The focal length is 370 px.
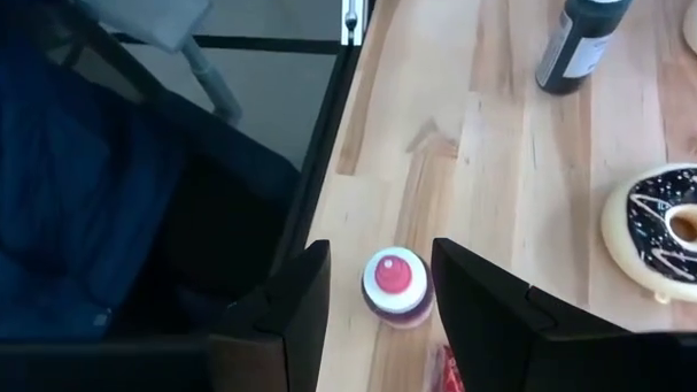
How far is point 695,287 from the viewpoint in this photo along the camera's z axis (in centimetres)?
19.2

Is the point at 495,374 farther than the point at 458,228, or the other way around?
the point at 458,228

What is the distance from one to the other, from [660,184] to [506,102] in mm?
115

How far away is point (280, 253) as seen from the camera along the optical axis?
27.5 centimetres

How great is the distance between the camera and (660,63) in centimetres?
27.2

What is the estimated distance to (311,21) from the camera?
1.545 m

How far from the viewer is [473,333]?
0.079m

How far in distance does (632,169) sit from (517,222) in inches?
3.38

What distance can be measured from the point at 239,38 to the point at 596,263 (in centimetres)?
165.2

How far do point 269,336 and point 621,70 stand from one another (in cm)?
33.1

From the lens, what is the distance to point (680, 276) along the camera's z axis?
19.3 centimetres

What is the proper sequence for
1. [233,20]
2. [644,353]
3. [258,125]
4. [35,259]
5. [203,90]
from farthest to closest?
[233,20], [258,125], [203,90], [35,259], [644,353]

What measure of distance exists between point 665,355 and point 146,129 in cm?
63.6

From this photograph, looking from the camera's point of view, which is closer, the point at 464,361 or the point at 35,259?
the point at 464,361

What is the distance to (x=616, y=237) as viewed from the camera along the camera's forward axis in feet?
0.699

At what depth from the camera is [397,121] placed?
11.75 inches

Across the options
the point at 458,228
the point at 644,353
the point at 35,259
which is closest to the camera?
the point at 644,353

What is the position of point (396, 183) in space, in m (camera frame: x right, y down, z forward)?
(0.036, -0.009, 0.278)

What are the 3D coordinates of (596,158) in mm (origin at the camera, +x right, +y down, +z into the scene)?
(173, -26, 255)

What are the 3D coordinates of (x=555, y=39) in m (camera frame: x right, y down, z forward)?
(0.140, -0.106, 0.247)

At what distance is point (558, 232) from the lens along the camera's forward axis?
0.792 feet

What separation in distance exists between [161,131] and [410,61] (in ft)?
1.449
